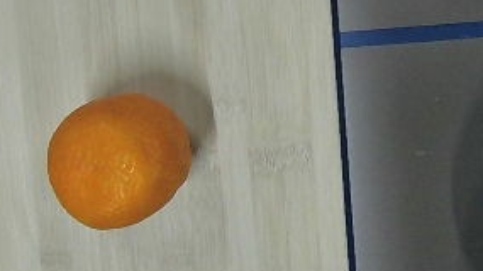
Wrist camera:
**Question:** How wide does the hand have to open to take the orange?
**Answer:** 3.0 inches

